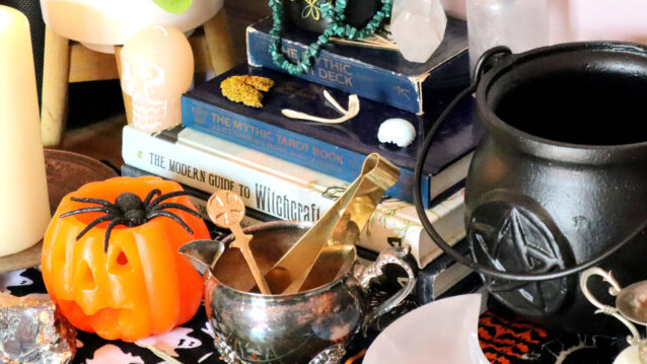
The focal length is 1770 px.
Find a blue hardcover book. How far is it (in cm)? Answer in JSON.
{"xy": [338, 137], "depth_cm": 122.2}
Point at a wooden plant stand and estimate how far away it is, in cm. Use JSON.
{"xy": [109, 68], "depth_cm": 143.0}
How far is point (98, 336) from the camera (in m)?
1.177
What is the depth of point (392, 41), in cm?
128.9
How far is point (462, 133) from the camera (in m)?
1.232
